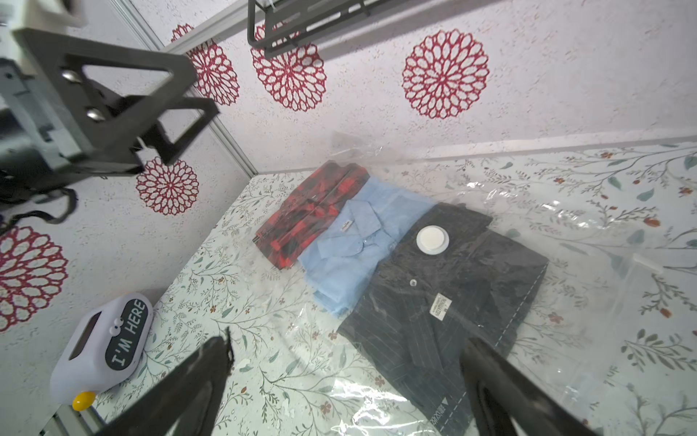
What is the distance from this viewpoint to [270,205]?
777 millimetres

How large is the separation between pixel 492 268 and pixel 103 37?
3.300 feet

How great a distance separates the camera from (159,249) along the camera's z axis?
738mm

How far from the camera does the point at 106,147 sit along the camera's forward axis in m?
0.151

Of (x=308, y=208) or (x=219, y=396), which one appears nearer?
(x=219, y=396)

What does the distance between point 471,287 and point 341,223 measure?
292 mm

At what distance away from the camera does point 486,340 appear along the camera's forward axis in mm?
333

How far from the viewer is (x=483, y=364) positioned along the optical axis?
0.082m

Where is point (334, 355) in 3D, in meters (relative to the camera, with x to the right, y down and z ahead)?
(-0.019, 0.224, 0.413)

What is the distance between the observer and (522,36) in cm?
42.2

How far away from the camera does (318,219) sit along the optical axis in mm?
594

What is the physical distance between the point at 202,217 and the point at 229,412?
60.7 cm

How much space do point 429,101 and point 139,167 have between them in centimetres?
54.8

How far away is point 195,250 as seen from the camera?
0.829 metres

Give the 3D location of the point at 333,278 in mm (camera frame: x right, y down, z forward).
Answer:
(-23, 117, 471)

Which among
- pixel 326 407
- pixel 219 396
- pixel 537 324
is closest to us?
pixel 219 396

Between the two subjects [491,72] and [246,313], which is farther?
[246,313]
